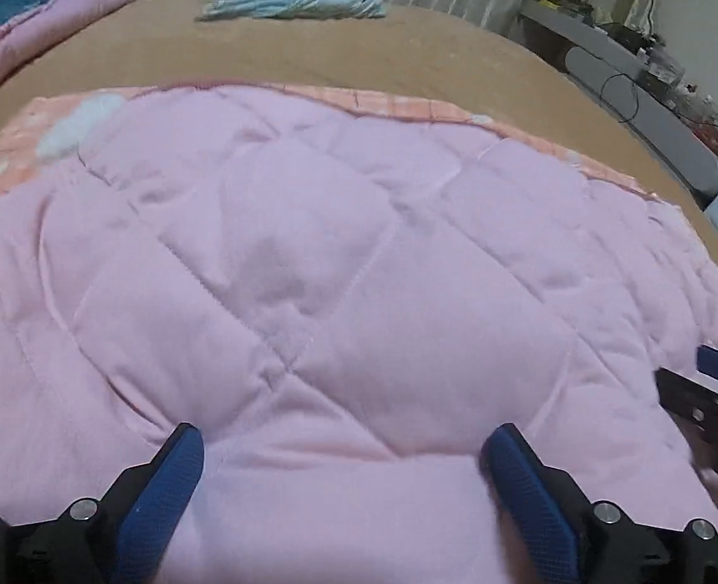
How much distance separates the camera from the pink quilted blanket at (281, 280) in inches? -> about 4.9 inches
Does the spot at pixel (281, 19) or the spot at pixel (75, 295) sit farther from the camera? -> the spot at pixel (281, 19)
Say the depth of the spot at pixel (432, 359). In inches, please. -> about 4.5 inches
